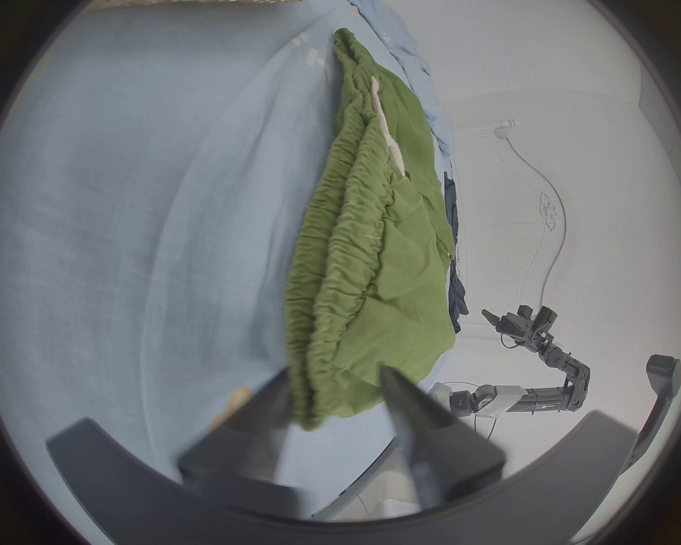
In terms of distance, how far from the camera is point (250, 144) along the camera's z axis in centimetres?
7.1

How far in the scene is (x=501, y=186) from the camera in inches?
31.11

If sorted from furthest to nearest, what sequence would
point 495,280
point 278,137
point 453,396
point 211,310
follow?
point 495,280 > point 453,396 > point 278,137 > point 211,310

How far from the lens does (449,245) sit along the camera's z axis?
36.5 cm

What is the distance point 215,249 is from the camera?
0.207 ft

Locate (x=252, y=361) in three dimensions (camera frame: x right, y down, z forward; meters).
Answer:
(-0.039, 0.040, 0.074)

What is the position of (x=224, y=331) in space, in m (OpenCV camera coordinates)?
(-0.047, 0.024, 0.065)

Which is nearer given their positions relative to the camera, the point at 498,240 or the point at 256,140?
the point at 256,140

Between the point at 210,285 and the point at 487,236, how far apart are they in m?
1.170

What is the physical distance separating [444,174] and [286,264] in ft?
2.709

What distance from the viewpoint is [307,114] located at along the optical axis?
0.097m

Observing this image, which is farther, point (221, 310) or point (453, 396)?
point (453, 396)

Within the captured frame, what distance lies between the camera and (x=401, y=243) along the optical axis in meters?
0.100

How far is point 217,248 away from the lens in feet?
0.210

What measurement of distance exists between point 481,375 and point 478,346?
14.9 cm

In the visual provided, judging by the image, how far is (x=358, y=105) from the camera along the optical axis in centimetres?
8.9

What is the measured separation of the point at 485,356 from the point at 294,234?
3.492 ft

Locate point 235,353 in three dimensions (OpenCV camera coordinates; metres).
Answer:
(-0.044, 0.034, 0.068)

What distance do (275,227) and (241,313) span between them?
0.141 feet

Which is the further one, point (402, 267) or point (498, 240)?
point (498, 240)

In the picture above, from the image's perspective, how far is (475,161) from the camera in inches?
35.39

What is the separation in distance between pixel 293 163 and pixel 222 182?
0.141 feet

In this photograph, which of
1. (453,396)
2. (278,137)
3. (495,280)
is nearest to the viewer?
(278,137)
